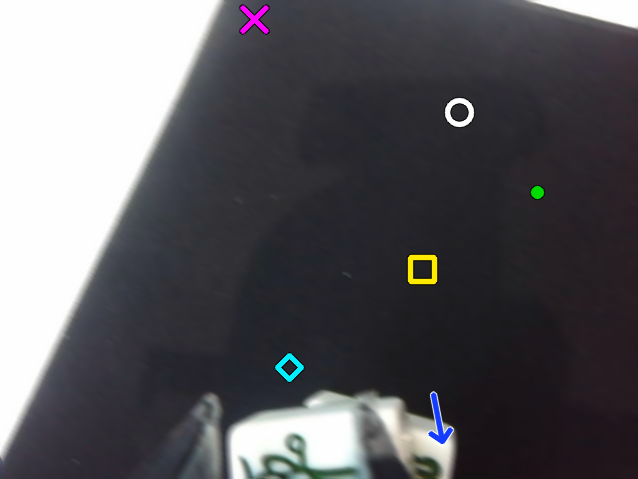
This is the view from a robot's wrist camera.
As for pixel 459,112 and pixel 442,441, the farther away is pixel 459,112.
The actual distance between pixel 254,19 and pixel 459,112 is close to 4 in.
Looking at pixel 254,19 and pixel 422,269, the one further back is pixel 254,19.
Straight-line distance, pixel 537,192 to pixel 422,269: 2 in.
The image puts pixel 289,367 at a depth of 6 in.
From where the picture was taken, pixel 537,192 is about 6 in away.
